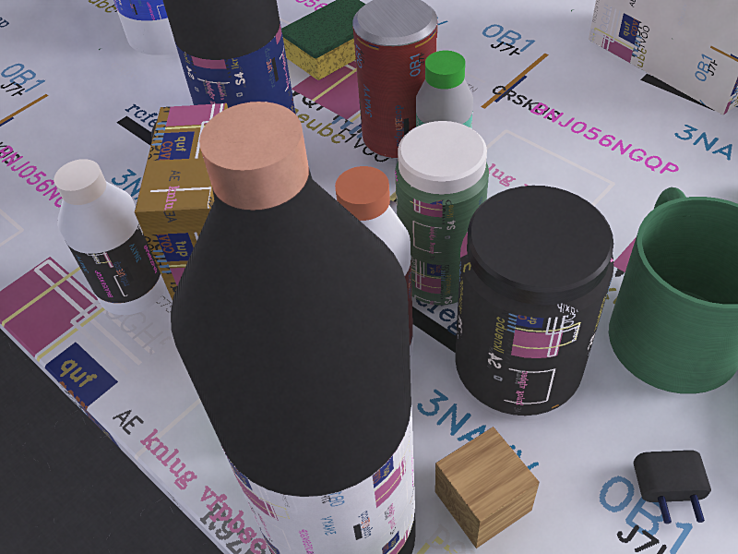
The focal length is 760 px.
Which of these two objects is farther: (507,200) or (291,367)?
(507,200)

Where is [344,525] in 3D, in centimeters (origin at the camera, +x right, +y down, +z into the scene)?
(-1.1, 11.2, 34.4)

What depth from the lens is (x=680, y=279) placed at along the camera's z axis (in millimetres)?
548

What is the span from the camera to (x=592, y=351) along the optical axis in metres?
0.532

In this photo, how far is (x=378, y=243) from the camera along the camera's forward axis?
0.914 ft

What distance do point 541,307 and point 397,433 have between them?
0.135 meters

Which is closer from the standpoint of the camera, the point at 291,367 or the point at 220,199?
the point at 220,199

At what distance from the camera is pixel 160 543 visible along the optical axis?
1.119 m

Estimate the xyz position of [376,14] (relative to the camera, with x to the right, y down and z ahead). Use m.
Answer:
(0.006, -0.204, 0.594)

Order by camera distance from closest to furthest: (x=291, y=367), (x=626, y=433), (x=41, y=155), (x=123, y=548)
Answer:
(x=291, y=367), (x=626, y=433), (x=41, y=155), (x=123, y=548)

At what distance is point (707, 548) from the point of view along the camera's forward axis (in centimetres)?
44.4

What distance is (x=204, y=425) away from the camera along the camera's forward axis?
514 millimetres

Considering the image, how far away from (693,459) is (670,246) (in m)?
0.145

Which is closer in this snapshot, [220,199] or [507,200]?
[220,199]

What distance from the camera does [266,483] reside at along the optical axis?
0.313 metres

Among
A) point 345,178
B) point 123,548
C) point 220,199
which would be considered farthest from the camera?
point 123,548

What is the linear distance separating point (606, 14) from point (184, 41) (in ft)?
1.365

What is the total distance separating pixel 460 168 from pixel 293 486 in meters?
0.236

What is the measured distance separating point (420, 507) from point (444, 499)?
1.7cm

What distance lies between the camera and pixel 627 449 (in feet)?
1.592

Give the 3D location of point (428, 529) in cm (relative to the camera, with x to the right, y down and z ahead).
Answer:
(3.6, 15.2, 46.1)

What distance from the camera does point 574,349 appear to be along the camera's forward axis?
0.447m

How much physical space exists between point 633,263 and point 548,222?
0.082 metres
